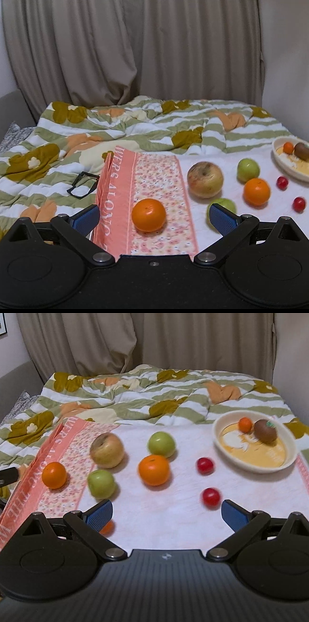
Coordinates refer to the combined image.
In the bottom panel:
Prompt: please estimate depth for the cloth seen at (163, 515)
Measure in m.
Response: Looking through the camera, the cloth seen at (163, 515) is about 0.280 metres away.

Prompt: please estimate depth for pixel (144, 520)
Measure in m.
Response: Looking through the camera, pixel (144, 520) is about 0.279 metres away.

Prompt: please estimate depth for pixel (292, 385)
Measure in m.
Response: Looking through the camera, pixel (292, 385) is about 0.815 metres away.

Prompt: please estimate depth for pixel (255, 530)
Measure in m.
Response: Looking through the camera, pixel (255, 530) is about 0.069 metres away.

Prompt: please estimate depth for pixel (234, 419)
Measure in m.
Response: Looking through the camera, pixel (234, 419) is about 0.396 metres away.

Prompt: please estimate depth for pixel (76, 386)
Measure in m.
Response: Looking through the camera, pixel (76, 386) is about 0.977 metres away.

Prompt: At what distance from the camera does pixel (252, 380) appear? Measure in m.
Response: The estimated depth of pixel (252, 380) from the camera is 0.963 metres.

